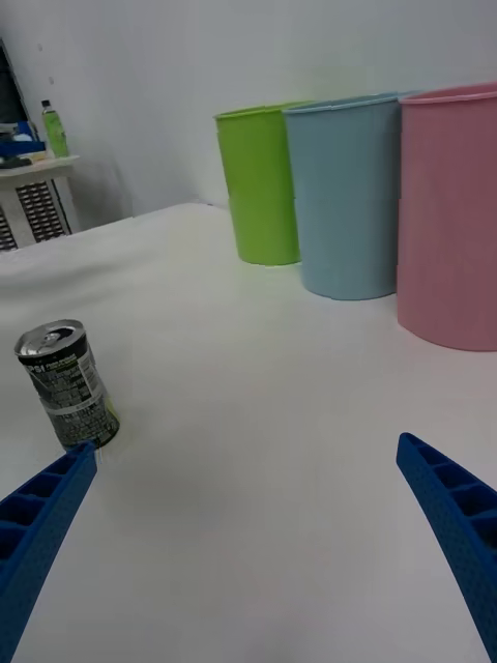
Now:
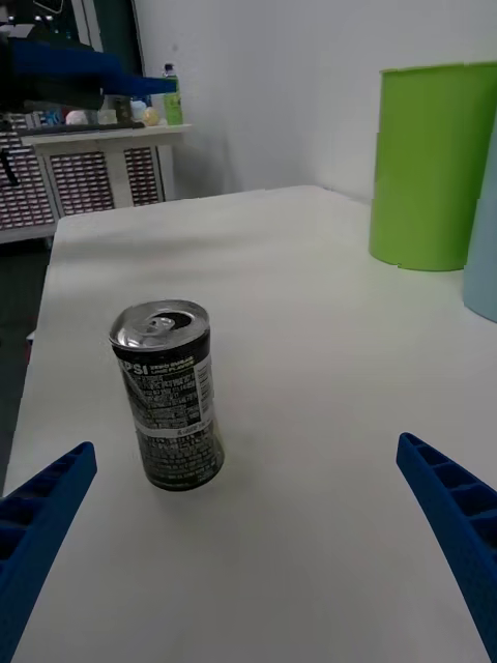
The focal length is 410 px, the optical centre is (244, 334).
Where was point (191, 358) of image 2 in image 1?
[73, 355]
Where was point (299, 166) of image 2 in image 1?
[183, 185]
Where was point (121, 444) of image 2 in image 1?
[43, 434]
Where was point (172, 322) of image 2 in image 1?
[58, 335]
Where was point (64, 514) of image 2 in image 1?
on the gripper
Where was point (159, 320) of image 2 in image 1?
[50, 335]
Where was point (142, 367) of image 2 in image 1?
[40, 367]
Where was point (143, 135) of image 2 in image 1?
[32, 171]
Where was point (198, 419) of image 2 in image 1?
[89, 395]
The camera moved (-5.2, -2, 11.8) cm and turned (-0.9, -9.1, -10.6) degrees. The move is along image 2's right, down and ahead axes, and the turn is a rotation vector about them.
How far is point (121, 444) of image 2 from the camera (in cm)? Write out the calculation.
Same point in image 1: (43, 434)
Lens distortion: small
Without the rotation = (43, 434) rotated by (0.9, 9.1, 10.6) degrees = (106, 391)
Disparity in y = 391 - 444 = -53 px
Pixels from centre = 391 - 334 = 57 px
Depth = (focal length * move down - pixels from centre * move ahead) / disparity = (410 * (-2) - 57 * 11.8) / (-53) = (-820 - 672.6) / (-53) = -1492.6 / (-53) = 28.2 cm
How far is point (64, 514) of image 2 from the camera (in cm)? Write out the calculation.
Same point in image 1: it moves with the camera, so can't triangulate
Depth by eye ~ 11.9 cm
